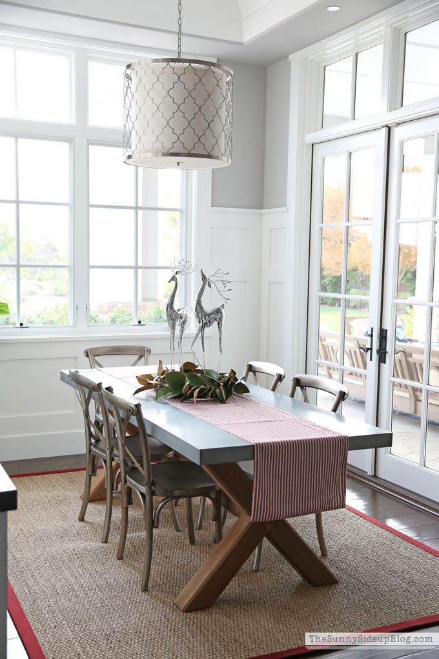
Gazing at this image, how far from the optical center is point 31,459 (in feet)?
16.2

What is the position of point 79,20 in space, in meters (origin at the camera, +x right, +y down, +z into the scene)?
(-0.99, -2.17, 4.59)

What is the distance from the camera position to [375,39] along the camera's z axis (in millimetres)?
4488

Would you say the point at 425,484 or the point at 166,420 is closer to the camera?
the point at 166,420

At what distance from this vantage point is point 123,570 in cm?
311

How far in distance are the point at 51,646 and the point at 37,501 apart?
1.61 m

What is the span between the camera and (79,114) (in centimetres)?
503

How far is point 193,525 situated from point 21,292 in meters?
2.36

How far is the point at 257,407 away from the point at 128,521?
1142 millimetres

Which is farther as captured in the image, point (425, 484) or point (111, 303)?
point (111, 303)

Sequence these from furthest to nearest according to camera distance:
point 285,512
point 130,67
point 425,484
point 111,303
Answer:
1. point 111,303
2. point 425,484
3. point 130,67
4. point 285,512

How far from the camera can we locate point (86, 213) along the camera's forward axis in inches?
202

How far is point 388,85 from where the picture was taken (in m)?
4.29

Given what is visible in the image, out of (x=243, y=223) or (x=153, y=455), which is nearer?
(x=153, y=455)

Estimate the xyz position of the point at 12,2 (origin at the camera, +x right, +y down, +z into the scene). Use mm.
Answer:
(-1372, -2164, 4332)

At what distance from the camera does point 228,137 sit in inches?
127

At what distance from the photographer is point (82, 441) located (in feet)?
16.8

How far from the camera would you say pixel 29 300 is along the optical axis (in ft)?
16.5

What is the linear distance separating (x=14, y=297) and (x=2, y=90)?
153 centimetres

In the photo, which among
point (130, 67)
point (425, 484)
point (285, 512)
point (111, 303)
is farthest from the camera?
point (111, 303)

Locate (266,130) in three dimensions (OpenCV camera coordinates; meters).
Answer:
(0.41, -1.74, 5.71)

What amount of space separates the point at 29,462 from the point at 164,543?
5.89ft

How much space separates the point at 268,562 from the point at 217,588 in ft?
1.73
